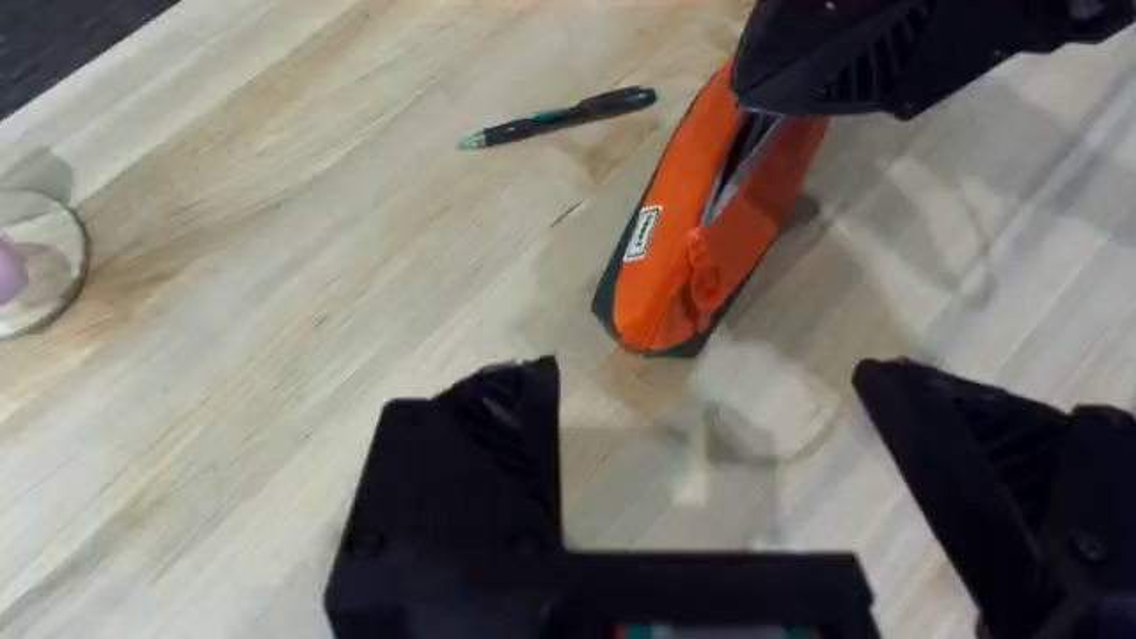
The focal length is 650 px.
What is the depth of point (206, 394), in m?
0.401
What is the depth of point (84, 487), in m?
0.383
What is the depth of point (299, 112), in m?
0.455
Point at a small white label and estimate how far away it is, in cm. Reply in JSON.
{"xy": [648, 213], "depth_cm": 39.6}
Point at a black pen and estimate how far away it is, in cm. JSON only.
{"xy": [616, 103], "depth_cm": 46.4}
